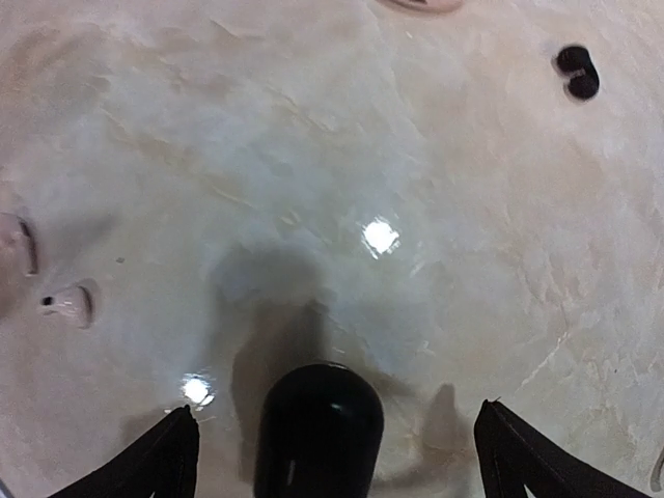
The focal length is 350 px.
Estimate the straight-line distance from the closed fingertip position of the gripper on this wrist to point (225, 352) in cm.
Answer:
4.9

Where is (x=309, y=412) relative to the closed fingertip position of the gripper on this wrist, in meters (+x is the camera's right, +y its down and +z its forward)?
(-0.008, -0.003, 0.006)

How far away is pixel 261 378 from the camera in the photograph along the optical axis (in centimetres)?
11.8

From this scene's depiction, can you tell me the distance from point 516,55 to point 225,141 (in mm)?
131

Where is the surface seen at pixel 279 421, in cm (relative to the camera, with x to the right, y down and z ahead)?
(-1.7, 5.4, 10.0)

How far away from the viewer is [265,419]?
0.104m

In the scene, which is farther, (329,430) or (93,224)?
(93,224)

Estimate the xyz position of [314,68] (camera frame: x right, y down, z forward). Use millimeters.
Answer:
(-7, -69, 126)

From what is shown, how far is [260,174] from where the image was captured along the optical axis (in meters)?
0.123

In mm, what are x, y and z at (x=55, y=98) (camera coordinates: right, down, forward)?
(-135, -72, 124)

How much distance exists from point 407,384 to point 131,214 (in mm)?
121

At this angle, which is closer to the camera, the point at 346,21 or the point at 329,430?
the point at 329,430

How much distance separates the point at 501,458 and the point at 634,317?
108 millimetres

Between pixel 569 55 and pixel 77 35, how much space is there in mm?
242

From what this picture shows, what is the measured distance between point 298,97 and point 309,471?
0.426 feet

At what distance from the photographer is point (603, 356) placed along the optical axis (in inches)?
4.75

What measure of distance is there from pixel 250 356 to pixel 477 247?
91 mm

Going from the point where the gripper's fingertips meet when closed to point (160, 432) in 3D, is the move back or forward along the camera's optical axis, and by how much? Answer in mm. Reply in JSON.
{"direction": "back", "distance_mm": 18}

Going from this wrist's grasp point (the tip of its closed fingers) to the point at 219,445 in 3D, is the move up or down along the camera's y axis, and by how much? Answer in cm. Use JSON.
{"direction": "down", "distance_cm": 2.3}

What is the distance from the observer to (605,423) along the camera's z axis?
118 mm

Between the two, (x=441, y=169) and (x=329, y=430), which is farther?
(x=441, y=169)

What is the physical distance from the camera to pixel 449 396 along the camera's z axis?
119mm

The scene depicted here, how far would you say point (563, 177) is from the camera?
12.5 cm

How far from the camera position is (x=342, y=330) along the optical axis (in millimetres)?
120

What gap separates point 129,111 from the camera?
0.124 metres
